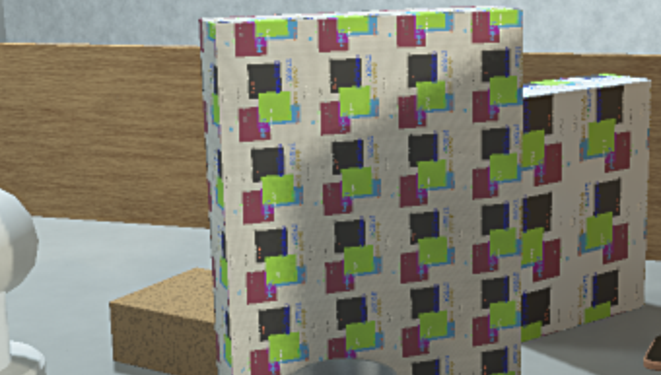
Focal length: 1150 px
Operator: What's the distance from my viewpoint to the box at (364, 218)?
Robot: 78.7 cm.
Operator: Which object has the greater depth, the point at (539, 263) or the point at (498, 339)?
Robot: The point at (539, 263).
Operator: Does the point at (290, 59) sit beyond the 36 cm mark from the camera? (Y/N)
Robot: Y.
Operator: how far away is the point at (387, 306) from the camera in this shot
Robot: 80.7 cm.
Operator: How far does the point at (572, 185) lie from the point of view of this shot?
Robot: 104.2 cm.
